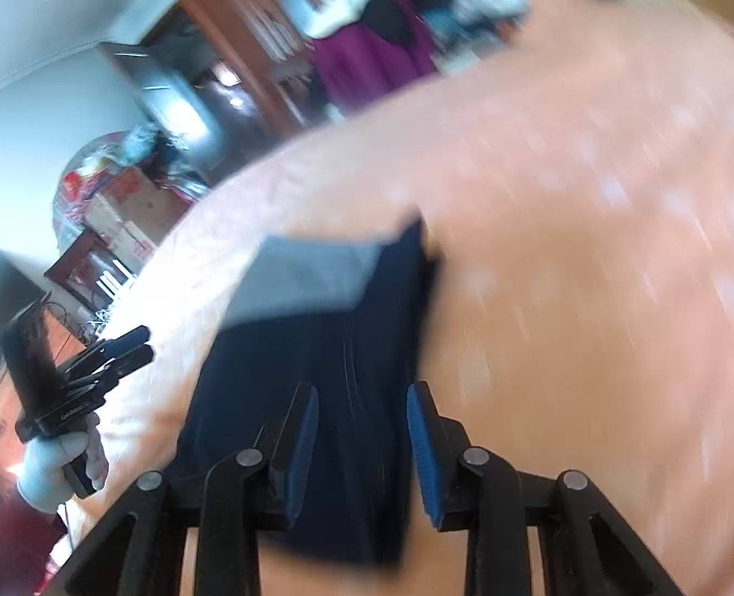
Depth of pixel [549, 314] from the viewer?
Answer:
Approximately 0.201 metres.
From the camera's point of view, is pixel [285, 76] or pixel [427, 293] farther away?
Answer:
pixel [285, 76]
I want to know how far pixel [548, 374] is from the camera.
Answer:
Estimated at 0.174 metres.
